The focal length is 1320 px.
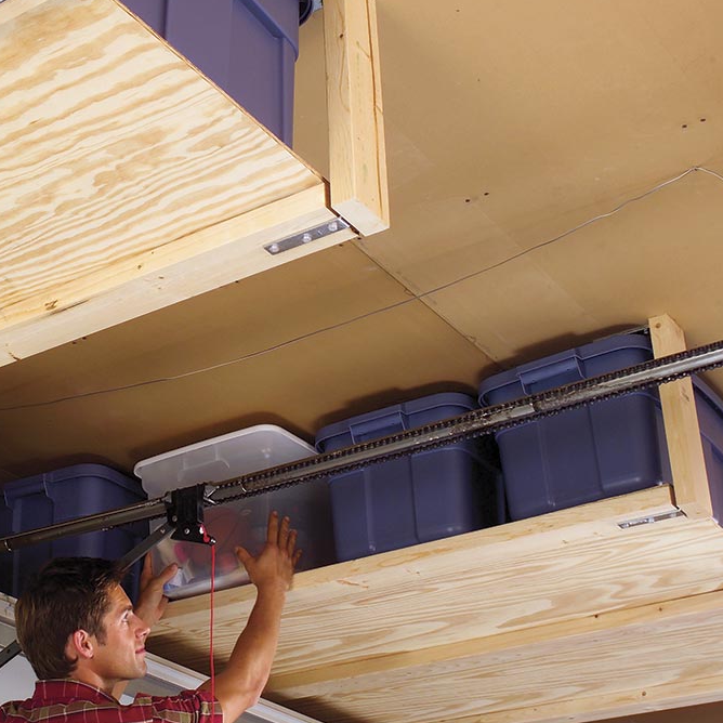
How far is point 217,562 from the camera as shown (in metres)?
3.00

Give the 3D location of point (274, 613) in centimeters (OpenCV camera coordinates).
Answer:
(-17, 49, 258)

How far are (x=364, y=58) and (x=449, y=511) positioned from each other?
1.12 m

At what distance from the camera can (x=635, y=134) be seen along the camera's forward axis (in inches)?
90.8

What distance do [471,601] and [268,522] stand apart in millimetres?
483

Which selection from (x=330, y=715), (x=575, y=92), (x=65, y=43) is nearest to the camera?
(x=65, y=43)

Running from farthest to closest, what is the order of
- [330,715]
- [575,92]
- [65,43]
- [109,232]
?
[330,715] → [575,92] → [109,232] → [65,43]

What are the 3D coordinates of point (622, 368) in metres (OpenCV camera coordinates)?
(0.47, 0.01, 2.38)

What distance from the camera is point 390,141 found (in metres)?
2.33

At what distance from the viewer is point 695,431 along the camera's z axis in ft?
8.52

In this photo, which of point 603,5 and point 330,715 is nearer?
point 603,5

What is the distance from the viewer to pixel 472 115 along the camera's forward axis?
2.27 meters

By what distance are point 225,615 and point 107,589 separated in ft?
2.27

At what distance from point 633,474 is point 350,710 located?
1.39 m

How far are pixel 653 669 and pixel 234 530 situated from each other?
1.15 metres

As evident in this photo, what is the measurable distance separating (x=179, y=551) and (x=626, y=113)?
4.75 feet

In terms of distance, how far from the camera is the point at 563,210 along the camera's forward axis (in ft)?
8.17

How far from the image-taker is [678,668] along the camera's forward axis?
11.1ft

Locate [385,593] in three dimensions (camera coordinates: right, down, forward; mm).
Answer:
(53, 507, 2908)

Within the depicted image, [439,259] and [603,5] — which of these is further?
[439,259]

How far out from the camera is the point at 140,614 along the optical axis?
280cm

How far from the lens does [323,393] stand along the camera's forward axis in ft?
10.1

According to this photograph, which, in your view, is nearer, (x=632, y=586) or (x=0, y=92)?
(x=0, y=92)
